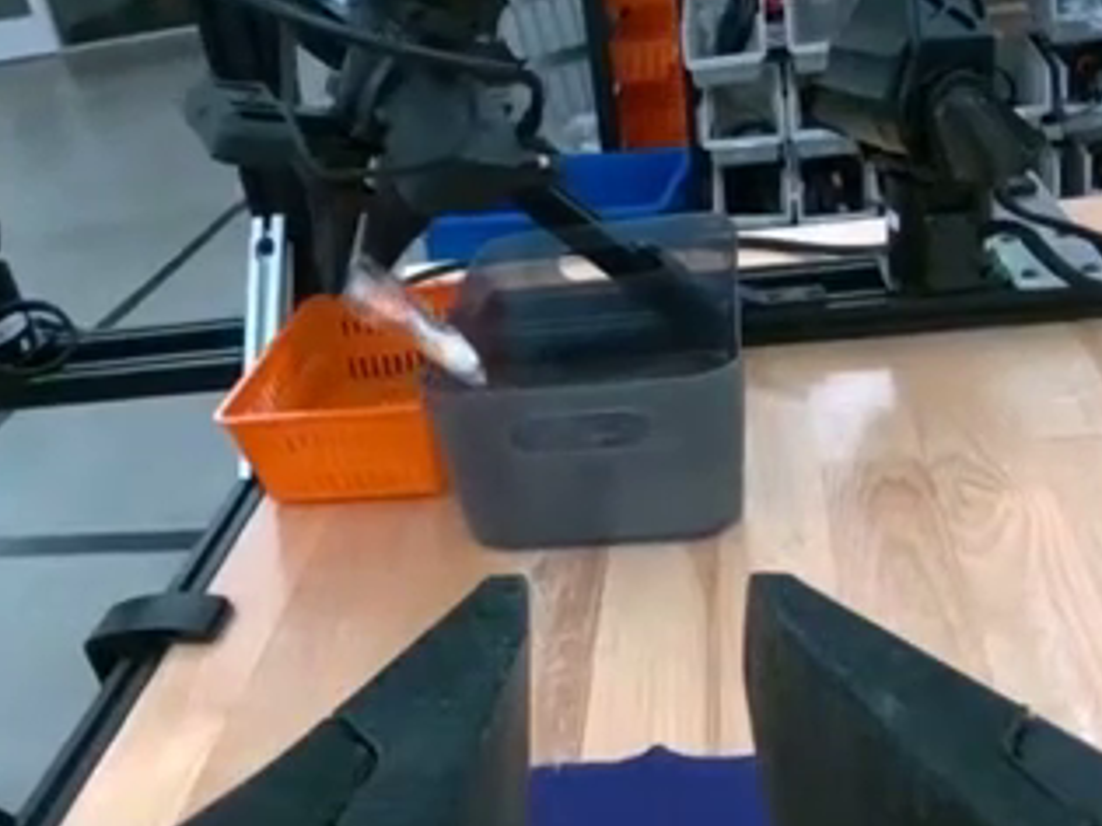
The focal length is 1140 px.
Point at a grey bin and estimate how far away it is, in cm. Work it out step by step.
Position in the image: (592, 449)
Edge pixels: (428, 395), (739, 373)
Span in the image = sqrt((739 - 428)**2 + (395 - 373)**2) = 312 px
Real span ~ 12.5 cm
Depth = focal length * real span / span in the image = 1140 * 12.5 / 312 = 45.7 cm
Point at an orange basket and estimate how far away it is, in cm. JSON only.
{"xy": [327, 425], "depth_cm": 52.8}
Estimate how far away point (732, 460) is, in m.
0.467
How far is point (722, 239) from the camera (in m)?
0.606
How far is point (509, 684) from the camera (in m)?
0.084
